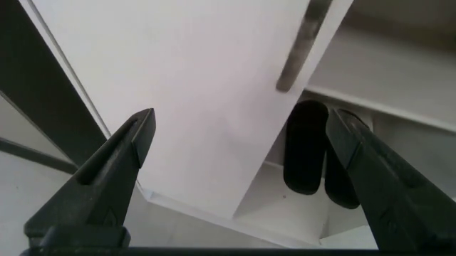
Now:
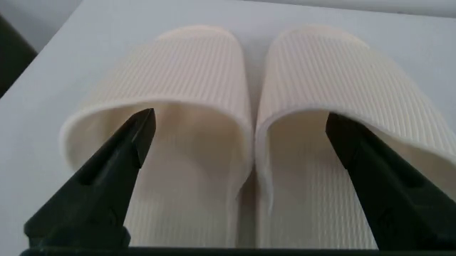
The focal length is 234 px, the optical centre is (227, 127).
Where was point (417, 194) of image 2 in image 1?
on the gripper
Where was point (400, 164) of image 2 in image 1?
on the gripper
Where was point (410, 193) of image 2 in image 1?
on the gripper
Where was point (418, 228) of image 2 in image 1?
on the gripper
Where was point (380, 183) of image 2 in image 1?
on the gripper
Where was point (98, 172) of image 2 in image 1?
on the gripper
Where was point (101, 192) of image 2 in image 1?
on the gripper
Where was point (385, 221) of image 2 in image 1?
on the gripper
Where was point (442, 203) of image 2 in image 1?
on the gripper
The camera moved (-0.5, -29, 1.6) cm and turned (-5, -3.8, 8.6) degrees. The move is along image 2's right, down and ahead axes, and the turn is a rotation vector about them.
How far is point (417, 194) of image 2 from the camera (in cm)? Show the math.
Match in image 1: it moves with the camera, so can't triangulate
Depth by eye: about 7.3 cm
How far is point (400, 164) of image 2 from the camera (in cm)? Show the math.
Match in image 1: it moves with the camera, so can't triangulate
Depth by eye: about 8.3 cm
